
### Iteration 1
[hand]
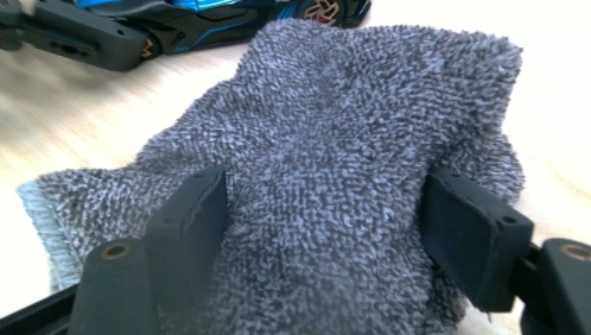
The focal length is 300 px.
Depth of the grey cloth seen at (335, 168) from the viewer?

0.082 m

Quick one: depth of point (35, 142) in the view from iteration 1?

0.134 m


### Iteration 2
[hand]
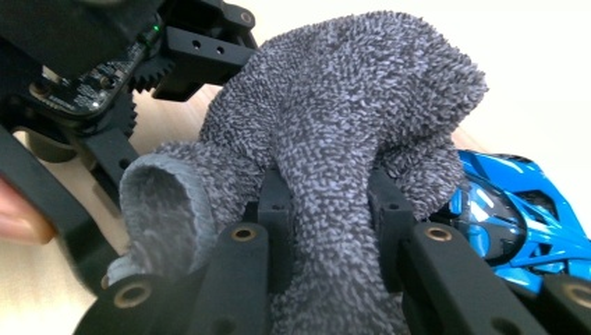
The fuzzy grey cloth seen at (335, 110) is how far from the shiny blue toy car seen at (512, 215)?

0.088 m

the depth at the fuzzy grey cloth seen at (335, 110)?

0.083 m

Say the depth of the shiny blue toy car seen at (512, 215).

0.117 m

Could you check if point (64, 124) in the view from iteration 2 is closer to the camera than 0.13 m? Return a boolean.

true

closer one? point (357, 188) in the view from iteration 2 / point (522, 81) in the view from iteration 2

point (357, 188) in the view from iteration 2

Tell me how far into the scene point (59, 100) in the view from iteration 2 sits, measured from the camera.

0.080 m

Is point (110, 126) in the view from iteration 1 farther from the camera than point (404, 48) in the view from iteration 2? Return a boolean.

true

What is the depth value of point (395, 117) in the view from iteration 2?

0.087 m

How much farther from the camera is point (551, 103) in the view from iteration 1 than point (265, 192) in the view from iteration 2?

0.047 m

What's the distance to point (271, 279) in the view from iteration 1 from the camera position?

0.074 m

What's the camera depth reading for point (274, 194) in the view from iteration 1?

0.085 m

